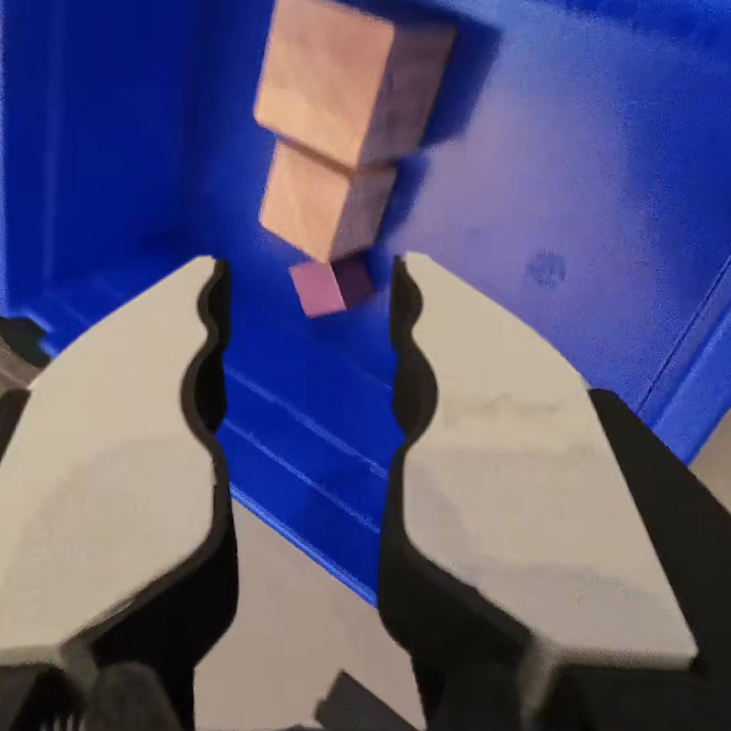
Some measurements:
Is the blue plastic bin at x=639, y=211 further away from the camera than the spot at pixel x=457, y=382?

Yes.

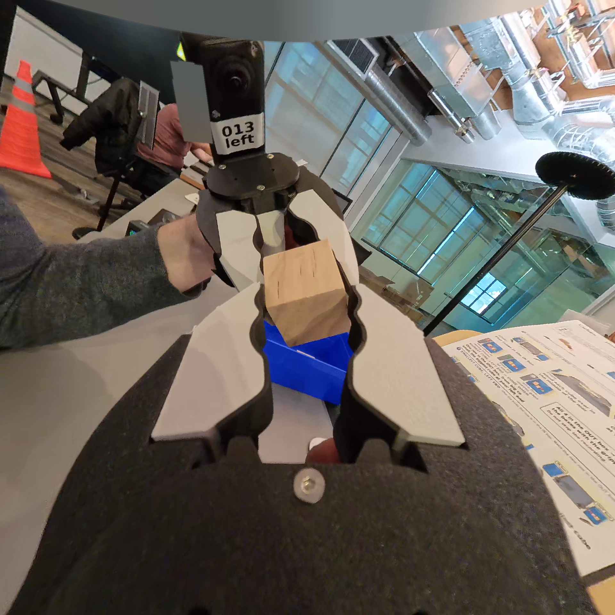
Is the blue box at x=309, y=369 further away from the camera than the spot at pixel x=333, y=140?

No.

